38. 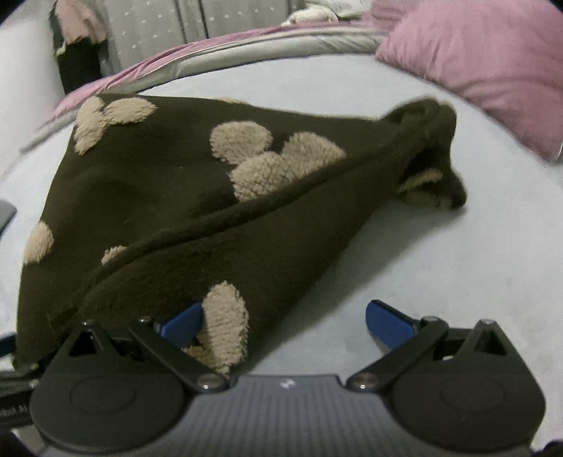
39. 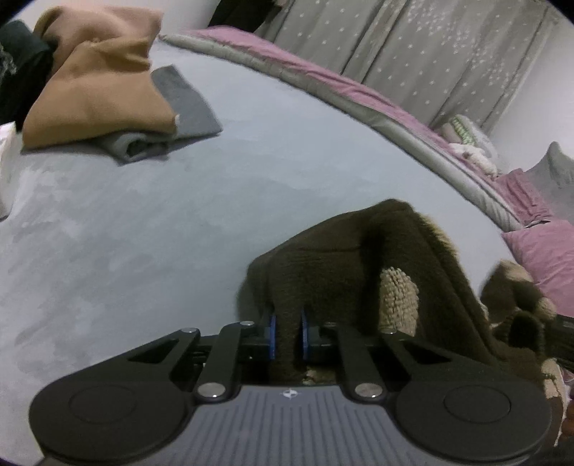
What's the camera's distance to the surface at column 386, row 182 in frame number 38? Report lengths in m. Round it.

0.14 m

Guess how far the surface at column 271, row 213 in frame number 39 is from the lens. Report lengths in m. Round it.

0.30 m

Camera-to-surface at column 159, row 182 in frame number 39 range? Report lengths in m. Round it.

0.25 m

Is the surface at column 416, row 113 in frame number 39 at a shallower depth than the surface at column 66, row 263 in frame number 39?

no

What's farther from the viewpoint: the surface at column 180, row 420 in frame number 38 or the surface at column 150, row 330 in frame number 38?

the surface at column 150, row 330 in frame number 38

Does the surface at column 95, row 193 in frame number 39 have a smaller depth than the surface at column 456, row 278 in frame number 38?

no

